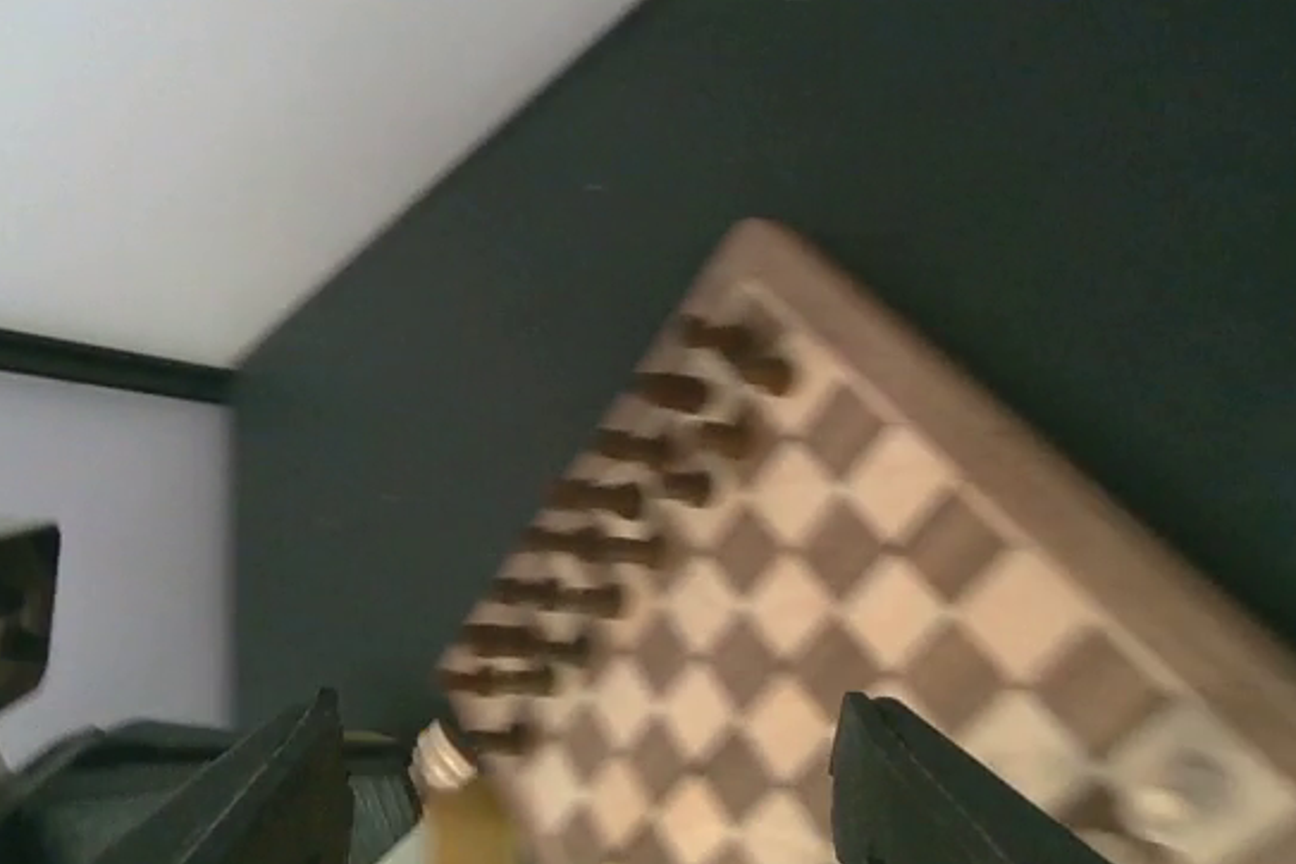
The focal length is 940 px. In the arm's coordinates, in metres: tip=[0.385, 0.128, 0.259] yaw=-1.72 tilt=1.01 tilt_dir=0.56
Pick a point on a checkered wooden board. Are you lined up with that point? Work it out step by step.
Checkered wooden board: at (893, 542)
Where the gripper would land, going straight down: (1209, 691)
Offset right in the picture ≈ -0.087 m
Offset up in the picture ≈ 0.047 m
Picture right, in the arm's axes = (cos(yaw), sin(yaw)) = (cos(-1.72), sin(-1.72)) = (-0.149, -0.989)
Picture up, in the arm's axes = (-sin(yaw), cos(yaw)) = (0.989, -0.149)
Move = offset right × picture right + offset up × picture up = -0.087 × (-0.149, -0.989) + 0.047 × (0.989, -0.149) = (0.059, 0.079) m
Target = tip + move = (0.385, 0.128) + (0.059, 0.079) = (0.444, 0.207) m
Distance to move = √(0.059² + 0.079²) = 0.099 m
Lined up (within 0.02 m)? 0.099 ≥ 0.02, so no
